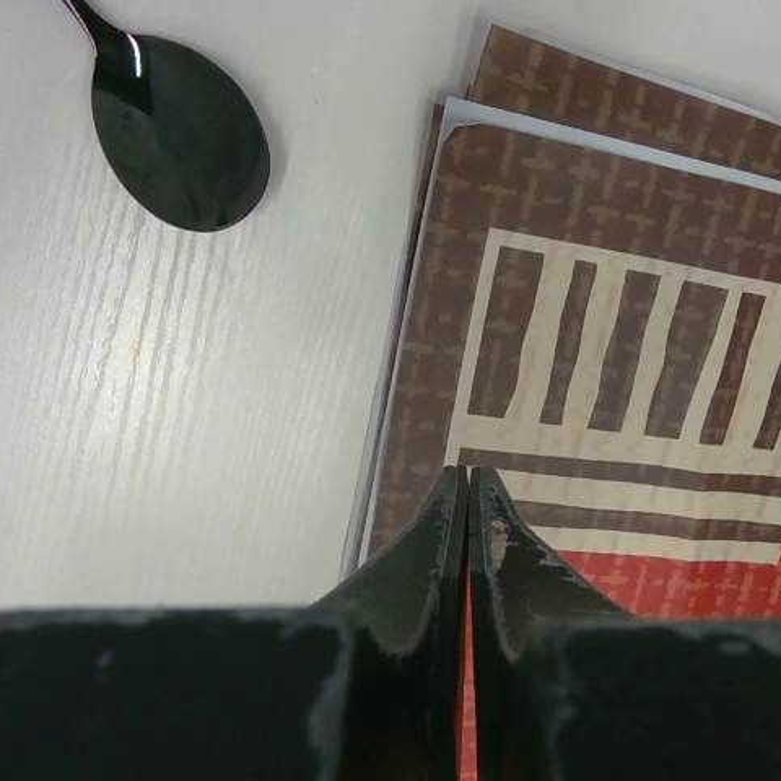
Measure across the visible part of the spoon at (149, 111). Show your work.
Physical size ≈ 3.8 cm
Edges: (96, 130), (236, 83)
Size in the image = √((236 − 96)² + (130 − 83)²) = 148 px
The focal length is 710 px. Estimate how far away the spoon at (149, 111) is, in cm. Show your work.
Depth = focal length × physical size / size in the image = 710 × 3.8 / 148 = 18.2 cm
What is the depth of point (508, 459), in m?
0.237
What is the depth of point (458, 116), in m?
0.198
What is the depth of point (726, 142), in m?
0.219
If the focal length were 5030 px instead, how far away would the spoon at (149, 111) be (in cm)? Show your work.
Depth = focal length × physical size / size in the image = 5030 × 3.8 / 148 = 129.1 cm
